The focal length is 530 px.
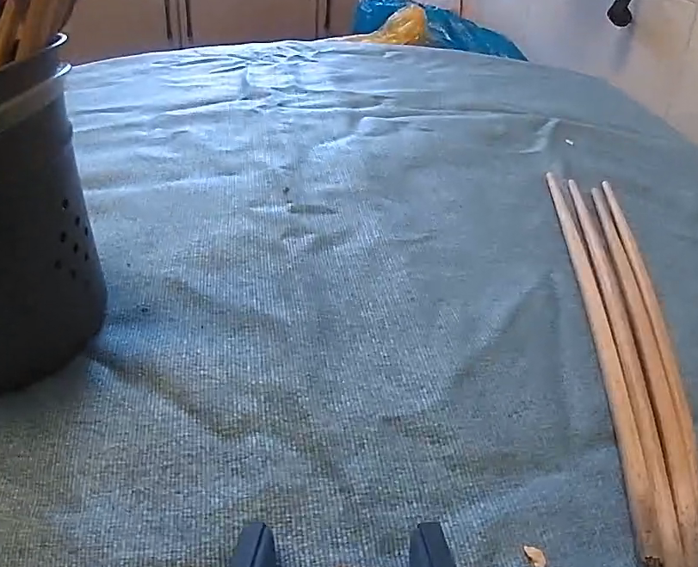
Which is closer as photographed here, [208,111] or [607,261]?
[607,261]

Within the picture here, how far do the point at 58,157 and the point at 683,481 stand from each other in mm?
212

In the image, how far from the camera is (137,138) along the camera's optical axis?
31.3cm

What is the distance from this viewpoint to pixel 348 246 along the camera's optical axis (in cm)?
22.2

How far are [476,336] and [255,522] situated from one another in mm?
104

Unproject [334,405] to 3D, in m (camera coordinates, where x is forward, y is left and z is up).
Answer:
(0.155, 0.004, -0.036)

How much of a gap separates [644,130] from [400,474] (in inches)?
17.53

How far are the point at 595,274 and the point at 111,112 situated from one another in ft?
1.108

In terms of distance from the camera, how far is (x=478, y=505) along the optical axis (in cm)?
13.0

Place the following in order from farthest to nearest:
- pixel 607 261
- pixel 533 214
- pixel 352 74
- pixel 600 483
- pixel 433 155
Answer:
pixel 352 74
pixel 433 155
pixel 533 214
pixel 607 261
pixel 600 483

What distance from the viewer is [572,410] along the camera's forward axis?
16.0 centimetres

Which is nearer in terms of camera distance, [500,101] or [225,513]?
[225,513]

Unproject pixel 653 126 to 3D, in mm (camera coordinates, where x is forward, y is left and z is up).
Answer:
(450, -297, 173)

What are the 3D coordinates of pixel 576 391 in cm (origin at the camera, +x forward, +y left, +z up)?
(16.7, -7.8, -3.4)

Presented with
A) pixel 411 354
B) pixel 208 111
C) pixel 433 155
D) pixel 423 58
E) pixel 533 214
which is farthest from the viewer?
pixel 423 58

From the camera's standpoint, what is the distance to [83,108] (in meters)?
0.369

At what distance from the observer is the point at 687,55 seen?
20.94 inches

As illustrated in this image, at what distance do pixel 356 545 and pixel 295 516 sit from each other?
1.8cm

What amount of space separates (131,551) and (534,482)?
0.369 ft

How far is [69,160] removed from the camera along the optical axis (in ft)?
0.477

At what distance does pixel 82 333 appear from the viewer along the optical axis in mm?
164

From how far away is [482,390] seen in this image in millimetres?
164

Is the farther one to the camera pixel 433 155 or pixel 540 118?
pixel 540 118
